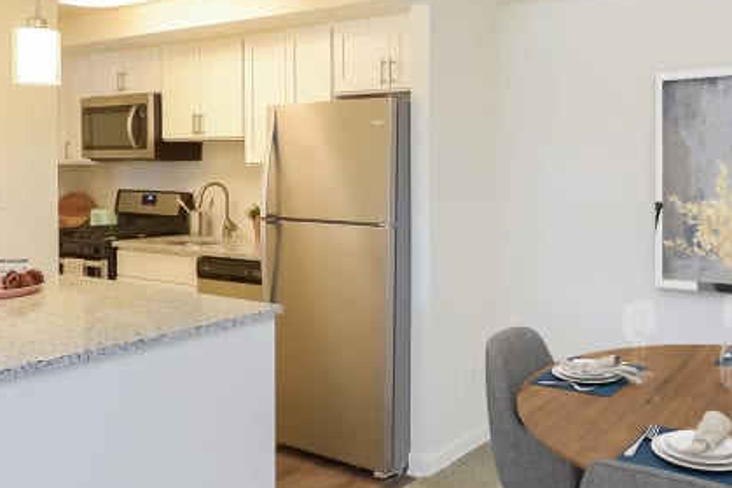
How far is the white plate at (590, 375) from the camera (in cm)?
243.4
